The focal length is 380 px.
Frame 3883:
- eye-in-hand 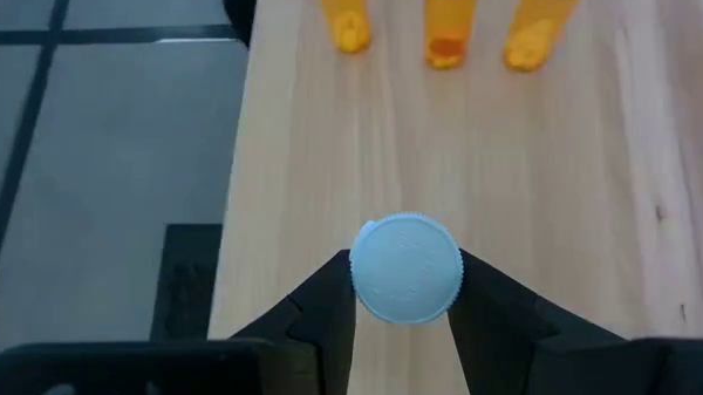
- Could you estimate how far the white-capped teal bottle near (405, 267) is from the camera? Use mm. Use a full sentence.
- The range from the camera to the white-capped teal bottle near (405, 267) is 85 mm.
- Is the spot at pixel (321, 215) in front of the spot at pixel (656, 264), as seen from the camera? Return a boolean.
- True
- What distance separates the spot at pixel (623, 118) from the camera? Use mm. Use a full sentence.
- The z-distance from the camera to the spot at pixel (623, 118) is 174 mm.
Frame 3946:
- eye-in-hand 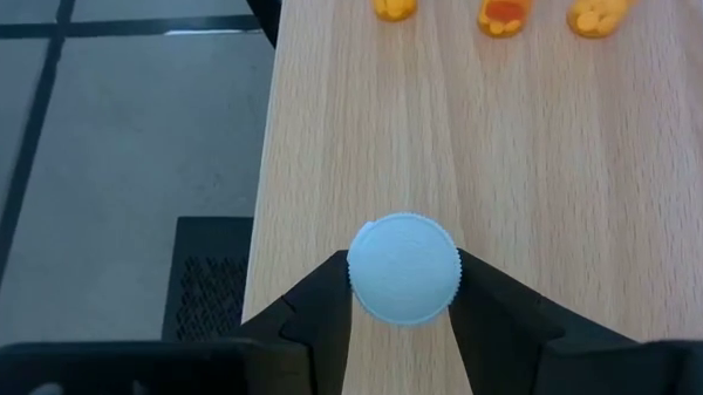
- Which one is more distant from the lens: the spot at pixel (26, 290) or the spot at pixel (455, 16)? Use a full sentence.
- Of the spot at pixel (26, 290) and the spot at pixel (455, 16), the more remote from the camera is the spot at pixel (26, 290).
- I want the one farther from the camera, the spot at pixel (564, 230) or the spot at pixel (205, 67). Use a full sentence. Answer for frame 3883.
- When the spot at pixel (564, 230) and the spot at pixel (205, 67) are compared by camera distance, the farther is the spot at pixel (205, 67).
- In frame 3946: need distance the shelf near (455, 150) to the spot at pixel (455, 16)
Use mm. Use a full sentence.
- The Euclidean distance from the shelf near (455, 150) to the spot at pixel (455, 16) measures 67 mm.
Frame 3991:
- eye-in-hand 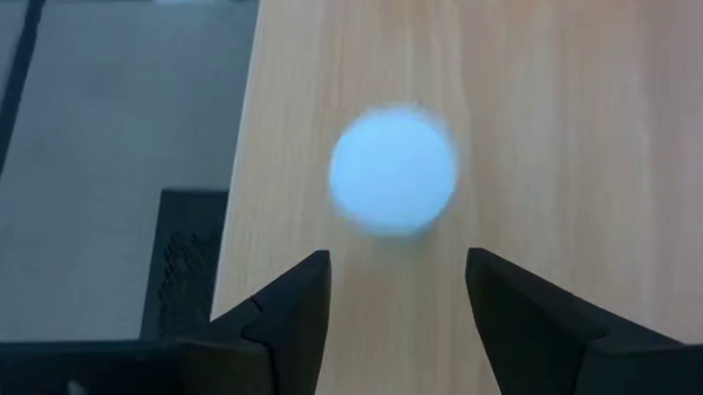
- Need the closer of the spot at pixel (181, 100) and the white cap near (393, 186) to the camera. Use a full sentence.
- Between the spot at pixel (181, 100) and the white cap near (393, 186), the one more in the foreground is the white cap near (393, 186).
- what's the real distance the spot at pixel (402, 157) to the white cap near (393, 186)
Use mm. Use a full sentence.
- The spot at pixel (402, 157) and the white cap near (393, 186) sit about 6 mm from each other.
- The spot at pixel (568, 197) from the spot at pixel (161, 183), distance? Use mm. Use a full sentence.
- Measured in 3D, the distance from the spot at pixel (568, 197) to the spot at pixel (161, 183) is 1292 mm.
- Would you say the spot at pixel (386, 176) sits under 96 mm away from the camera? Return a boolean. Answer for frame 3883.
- False
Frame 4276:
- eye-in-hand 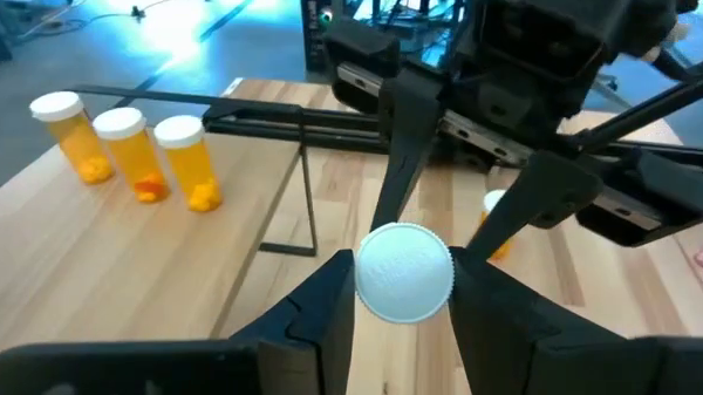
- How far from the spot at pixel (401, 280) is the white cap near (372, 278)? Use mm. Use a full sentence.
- The white cap near (372, 278) and the spot at pixel (401, 280) sit about 7 mm from each other.
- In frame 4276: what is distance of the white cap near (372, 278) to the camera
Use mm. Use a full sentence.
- From the look of it, the white cap near (372, 278) is 96 mm from the camera.
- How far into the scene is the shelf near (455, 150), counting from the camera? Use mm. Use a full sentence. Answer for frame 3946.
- The shelf near (455, 150) is at a depth of 163 mm.
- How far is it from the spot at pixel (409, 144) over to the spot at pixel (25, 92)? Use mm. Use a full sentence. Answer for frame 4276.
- A straight line from the spot at pixel (409, 144) to the spot at pixel (25, 92) would be 2848 mm long.
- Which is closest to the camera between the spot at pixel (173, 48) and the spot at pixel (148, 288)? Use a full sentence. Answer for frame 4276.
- Between the spot at pixel (173, 48) and the spot at pixel (148, 288), the one more in the foreground is the spot at pixel (148, 288).
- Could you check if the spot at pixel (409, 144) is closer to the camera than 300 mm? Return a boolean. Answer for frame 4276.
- True
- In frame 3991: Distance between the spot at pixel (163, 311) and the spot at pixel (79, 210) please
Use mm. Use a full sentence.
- A straight line from the spot at pixel (163, 311) to the spot at pixel (79, 210) would be 871 mm long.
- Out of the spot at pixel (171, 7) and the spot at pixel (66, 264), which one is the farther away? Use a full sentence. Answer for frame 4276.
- Checking the spot at pixel (171, 7) against the spot at pixel (66, 264), the farther from the camera turns out to be the spot at pixel (171, 7).
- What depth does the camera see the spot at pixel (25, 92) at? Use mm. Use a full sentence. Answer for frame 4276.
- From where the picture was taken, the spot at pixel (25, 92) is about 2219 mm away.
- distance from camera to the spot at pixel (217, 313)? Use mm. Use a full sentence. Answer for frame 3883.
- Measured from the camera, the spot at pixel (217, 313) is 180 mm away.
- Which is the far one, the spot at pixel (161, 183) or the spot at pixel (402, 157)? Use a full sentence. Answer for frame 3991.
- Between the spot at pixel (161, 183) and the spot at pixel (402, 157), the more distant from the lens is the spot at pixel (161, 183).
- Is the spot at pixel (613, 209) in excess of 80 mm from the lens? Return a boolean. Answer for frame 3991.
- True
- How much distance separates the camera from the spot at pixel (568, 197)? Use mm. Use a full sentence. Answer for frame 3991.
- The spot at pixel (568, 197) lies at roughly 125 mm from the camera.
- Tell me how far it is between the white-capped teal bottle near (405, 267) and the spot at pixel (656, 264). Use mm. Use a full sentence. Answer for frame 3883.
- Measured in 3D, the distance from the white-capped teal bottle near (405, 267) to the spot at pixel (656, 264) is 303 mm.
